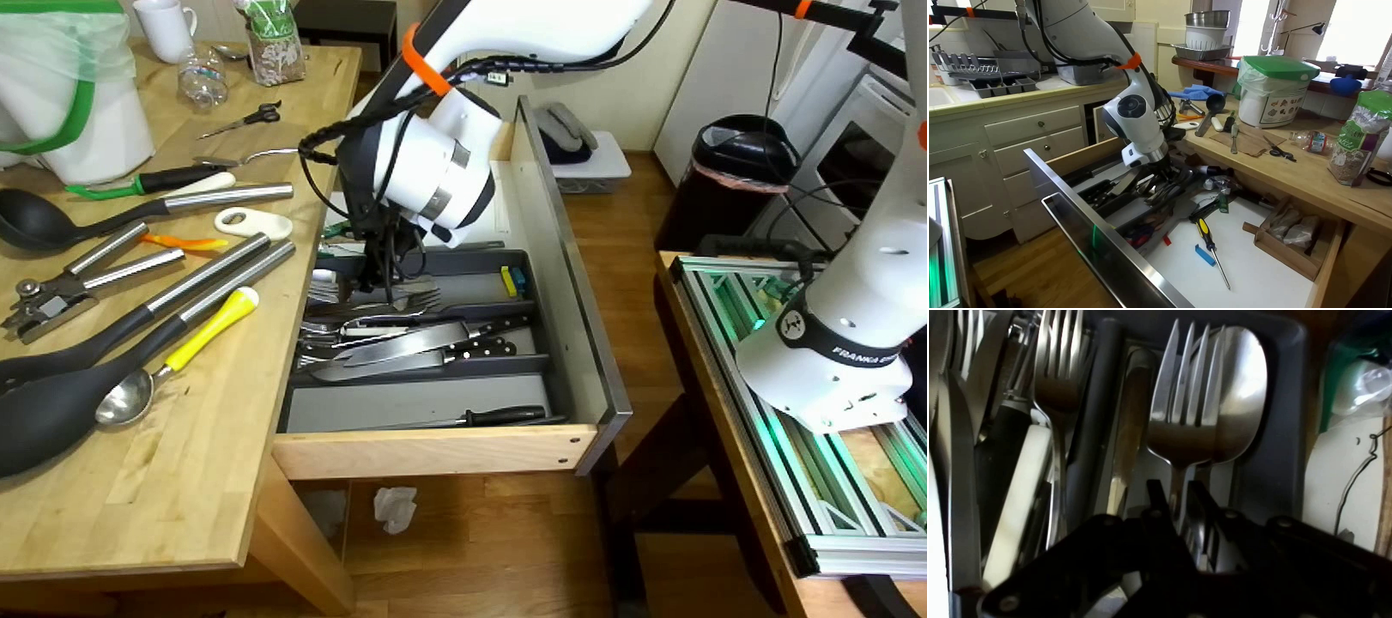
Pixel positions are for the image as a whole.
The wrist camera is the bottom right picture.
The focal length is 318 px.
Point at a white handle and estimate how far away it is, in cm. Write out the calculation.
Location: (1018, 505)
Edges: (1003, 503), (1030, 512)
Size in the image = √((1030 − 1003)² + (512 − 503)²) = 28 px
Real size ≈ 1.5 cm
Depth = focal length × real size ÷ size in the image = 318 × 1.5 ÷ 28 = 17.0 cm
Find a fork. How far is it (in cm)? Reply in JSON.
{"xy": [1183, 440], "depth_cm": 18.3}
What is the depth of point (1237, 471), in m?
0.203
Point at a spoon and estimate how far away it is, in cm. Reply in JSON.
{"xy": [1244, 397], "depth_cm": 18.6}
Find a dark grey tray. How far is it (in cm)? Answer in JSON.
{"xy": [1274, 453], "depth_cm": 17.9}
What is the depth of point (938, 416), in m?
0.175
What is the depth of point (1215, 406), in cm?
18.6
